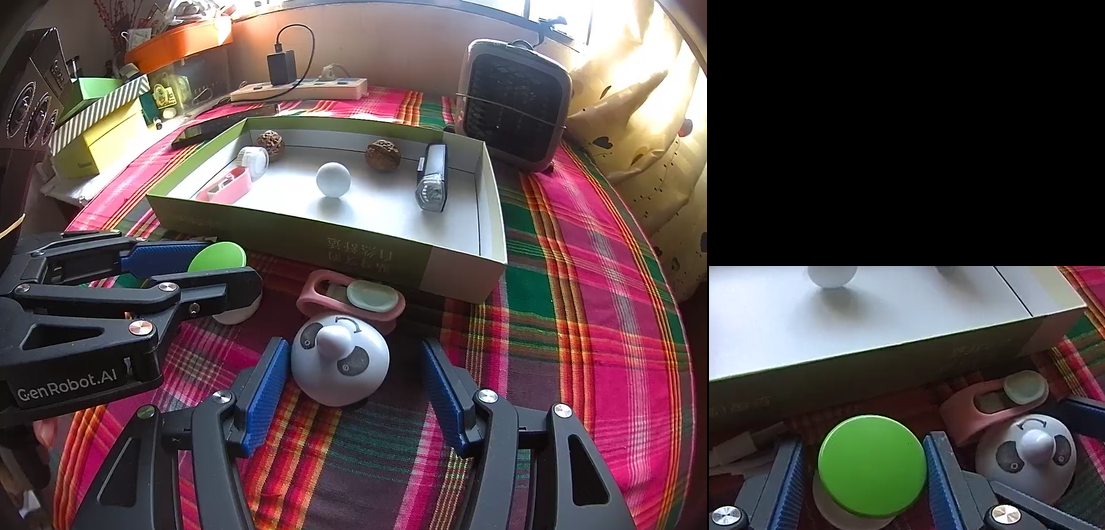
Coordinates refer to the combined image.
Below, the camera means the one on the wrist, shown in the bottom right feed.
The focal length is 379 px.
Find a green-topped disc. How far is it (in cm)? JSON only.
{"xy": [871, 473], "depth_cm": 10.6}
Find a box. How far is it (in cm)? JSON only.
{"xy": [766, 393], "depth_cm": 12.1}
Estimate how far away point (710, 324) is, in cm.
16.3
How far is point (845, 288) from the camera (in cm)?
19.3
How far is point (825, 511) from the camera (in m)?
0.117
